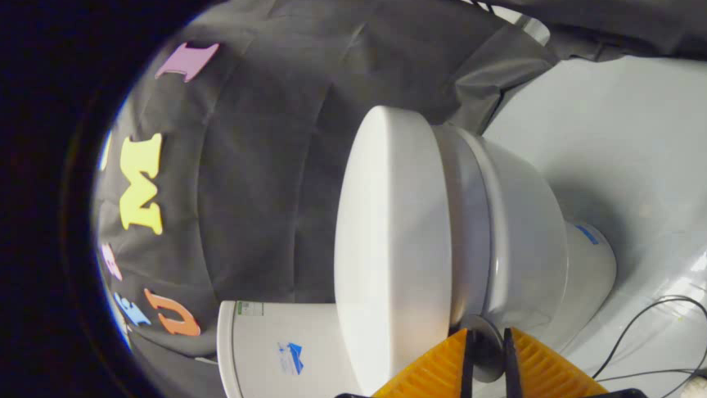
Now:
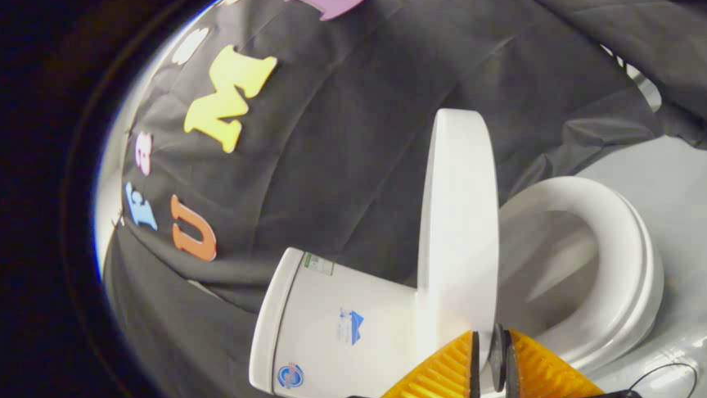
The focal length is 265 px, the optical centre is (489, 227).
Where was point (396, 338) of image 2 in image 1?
[338, 359]
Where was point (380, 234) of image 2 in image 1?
[321, 258]
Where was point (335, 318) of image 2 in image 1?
[276, 354]
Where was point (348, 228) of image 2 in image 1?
[288, 264]
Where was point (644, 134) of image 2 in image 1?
[539, 66]
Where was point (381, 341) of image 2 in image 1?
[323, 364]
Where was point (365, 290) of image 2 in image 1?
[296, 320]
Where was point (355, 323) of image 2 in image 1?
[295, 354]
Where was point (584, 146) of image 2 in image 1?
[482, 98]
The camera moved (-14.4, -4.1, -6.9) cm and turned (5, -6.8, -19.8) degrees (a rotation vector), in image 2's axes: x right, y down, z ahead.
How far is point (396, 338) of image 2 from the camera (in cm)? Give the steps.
In image 1: (338, 359)
Lens distortion: too large to triangulate
Estimated depth ≈ 46.5 cm
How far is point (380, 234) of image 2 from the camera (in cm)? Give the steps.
In image 1: (321, 258)
Lens distortion: too large to triangulate
Estimated depth ≈ 109.1 cm
